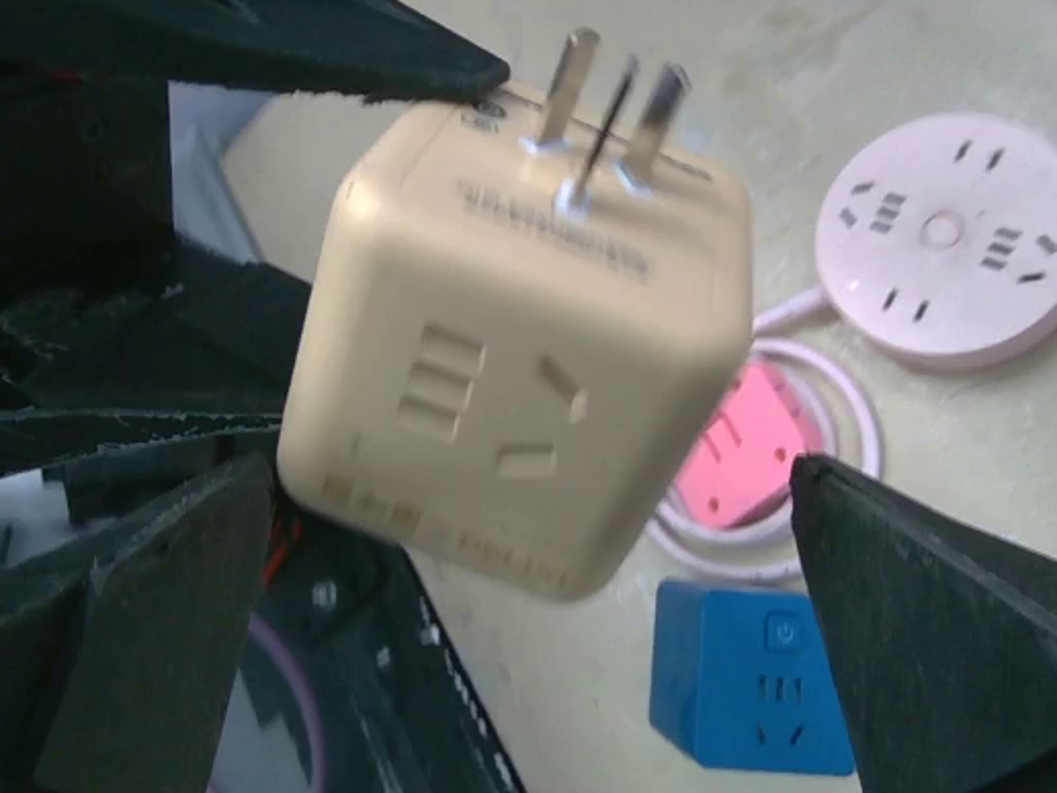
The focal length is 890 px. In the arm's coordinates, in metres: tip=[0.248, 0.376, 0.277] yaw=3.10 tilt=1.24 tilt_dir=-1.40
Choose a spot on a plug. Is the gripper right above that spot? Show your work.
Plug: pixel (523, 347)
Where the gripper would land: (531, 470)
Gap right in the image ≈ 0.022 m
Gap up in the image ≈ 0.008 m
Image right, in the arm's axes = (cos(yaw), sin(yaw)) = (cos(3.10), sin(3.10)) = (-0.999, 0.042)
Image up, in the arm's axes = (-sin(yaw), cos(yaw)) = (-0.042, -0.999)
Move = gap right × image right + gap up × image up = 0.022 × (-0.999, 0.042) + 0.008 × (-0.042, -0.999) = (-0.022, -0.007) m
New position = tip + move = (0.248, 0.376) + (-0.022, -0.007) = (0.226, 0.369) m
Length of the move = √((-0.022)² + (-0.007)²) = 0.023 m
Lined up (within 0.02 m)? 0.023 ≥ 0.02, so no
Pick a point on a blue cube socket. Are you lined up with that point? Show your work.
Blue cube socket: pixel (746, 701)
Where the gripper would land: (531, 470)
Gap right in the image ≈ -0.032 m (as if seen from straight overhead; perspective puts the point's pixel right of the landing spot)
Gap up in the image ≈ -0.043 m
Image right, in the arm's axes = (cos(yaw), sin(yaw)) = (cos(3.10), sin(3.10)) = (-0.999, 0.042)
Image up, in the arm's axes = (-sin(yaw), cos(yaw)) = (-0.042, -0.999)
Move = gap right × image right + gap up × image up = -0.032 × (-0.999, 0.042) + (-0.043) × (-0.042, -0.999) = (0.034, 0.042) m
New position = tip + move = (0.248, 0.376) + (0.034, 0.042) = (0.282, 0.418) m
Length of the move = √(0.034² + 0.042²) = 0.054 m
Lined up (within 0.02 m)? 0.054 ≥ 0.02, so no
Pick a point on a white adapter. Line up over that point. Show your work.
White adapter: pixel (951, 224)
Where the gripper would land: (531, 470)
Gap right in the image ≈ 0.055 m
Gap up in the image ≈ 0.128 m
Image right, in the arm's axes = (cos(yaw), sin(yaw)) = (cos(3.10), sin(3.10)) = (-0.999, 0.042)
Image up, in the arm's axes = (-sin(yaw), cos(yaw)) = (-0.042, -0.999)
Move = gap right × image right + gap up × image up = 0.055 × (-0.999, 0.042) + 0.128 × (-0.042, -0.999) = (-0.060, -0.126) m
New position = tip + move = (0.248, 0.376) + (-0.060, -0.126) = (0.188, 0.250) m
Length of the move = √((-0.060)² + (-0.126)²) = 0.140 m
Already lined up (within 0.02 m)? 0.140 ≥ 0.02, so no
